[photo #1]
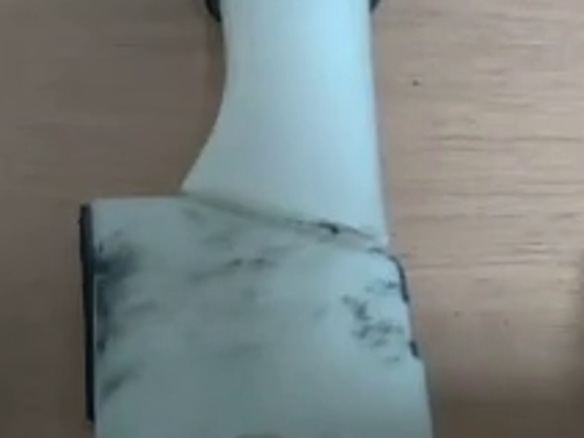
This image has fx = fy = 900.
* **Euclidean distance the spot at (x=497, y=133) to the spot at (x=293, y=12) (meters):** 0.043
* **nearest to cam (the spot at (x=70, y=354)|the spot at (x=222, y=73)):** spot at (x=70, y=354)
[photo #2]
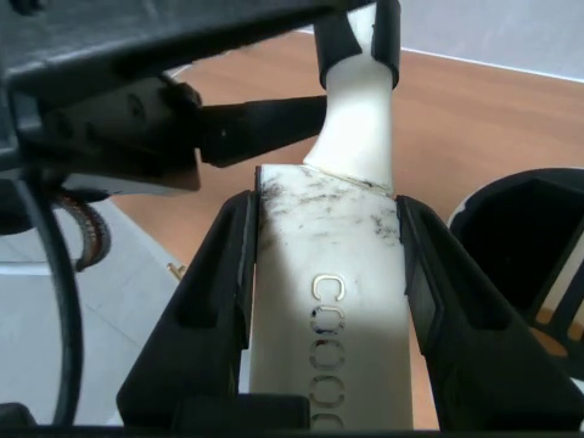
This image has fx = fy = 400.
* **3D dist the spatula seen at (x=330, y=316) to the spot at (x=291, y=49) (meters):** 0.990
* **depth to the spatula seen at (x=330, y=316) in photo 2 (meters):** 0.111
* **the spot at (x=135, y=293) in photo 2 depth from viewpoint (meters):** 1.095
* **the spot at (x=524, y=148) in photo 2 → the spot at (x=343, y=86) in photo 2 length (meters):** 0.545
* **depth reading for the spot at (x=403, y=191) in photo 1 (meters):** 0.155
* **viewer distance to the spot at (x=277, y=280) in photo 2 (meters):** 0.117
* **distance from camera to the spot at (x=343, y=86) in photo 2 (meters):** 0.143
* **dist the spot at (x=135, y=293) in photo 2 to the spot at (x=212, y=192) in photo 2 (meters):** 0.570
